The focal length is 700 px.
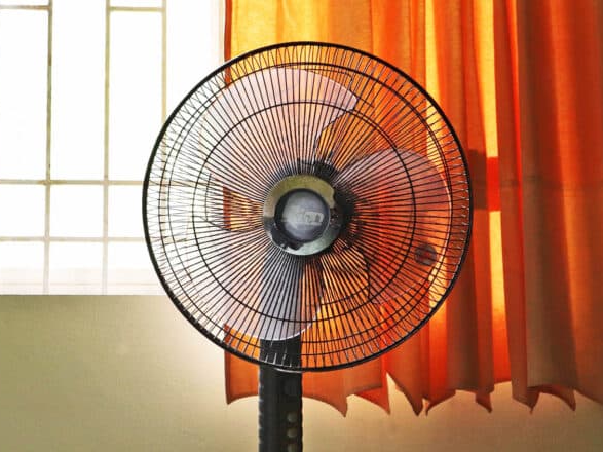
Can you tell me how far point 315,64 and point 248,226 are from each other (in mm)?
263

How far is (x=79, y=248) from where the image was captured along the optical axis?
67.3 inches

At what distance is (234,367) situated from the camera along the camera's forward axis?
1.49 m

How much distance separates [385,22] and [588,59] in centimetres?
45

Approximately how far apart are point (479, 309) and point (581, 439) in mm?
415

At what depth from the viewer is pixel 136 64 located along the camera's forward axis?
1746mm

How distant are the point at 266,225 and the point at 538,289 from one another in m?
0.73

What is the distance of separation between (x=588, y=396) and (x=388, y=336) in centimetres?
64

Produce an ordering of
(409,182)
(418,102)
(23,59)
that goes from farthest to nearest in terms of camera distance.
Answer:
(23,59) → (418,102) → (409,182)

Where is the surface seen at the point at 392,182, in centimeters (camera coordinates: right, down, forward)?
(14, -7, 107)

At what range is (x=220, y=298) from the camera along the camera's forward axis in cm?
109

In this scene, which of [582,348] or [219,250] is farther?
[582,348]

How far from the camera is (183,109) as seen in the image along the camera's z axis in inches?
42.4

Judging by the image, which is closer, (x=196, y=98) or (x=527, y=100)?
(x=196, y=98)

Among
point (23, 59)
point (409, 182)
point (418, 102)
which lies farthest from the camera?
point (23, 59)

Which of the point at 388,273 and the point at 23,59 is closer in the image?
the point at 388,273

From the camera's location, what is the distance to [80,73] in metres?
1.73

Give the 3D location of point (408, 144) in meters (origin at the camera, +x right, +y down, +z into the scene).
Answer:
(0.17, -0.13, 1.13)

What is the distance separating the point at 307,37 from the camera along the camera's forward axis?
59.6 inches

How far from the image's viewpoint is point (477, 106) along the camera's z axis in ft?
5.05

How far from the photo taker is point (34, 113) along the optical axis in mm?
1710

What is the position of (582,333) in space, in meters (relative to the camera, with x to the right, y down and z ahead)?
(0.60, 0.23, 1.50)

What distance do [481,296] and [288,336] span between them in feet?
1.97
